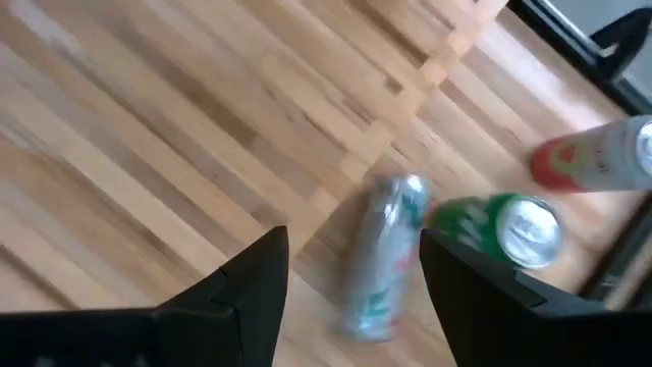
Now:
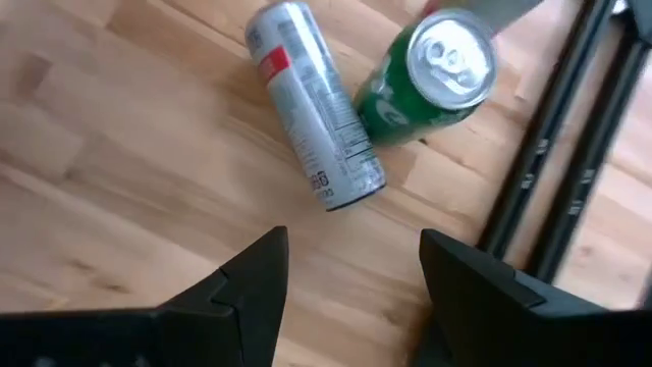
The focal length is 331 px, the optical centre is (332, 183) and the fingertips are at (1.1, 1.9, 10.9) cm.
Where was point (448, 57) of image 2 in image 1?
[526, 228]
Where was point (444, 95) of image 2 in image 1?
[519, 253]
